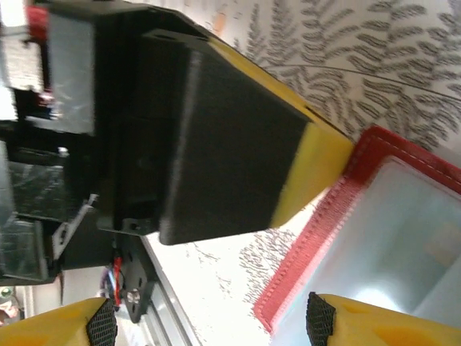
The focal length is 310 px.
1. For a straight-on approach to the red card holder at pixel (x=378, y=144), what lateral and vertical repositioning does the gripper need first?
5.8cm right, 4.1cm up
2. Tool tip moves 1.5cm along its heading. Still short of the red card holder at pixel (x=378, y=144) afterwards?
yep
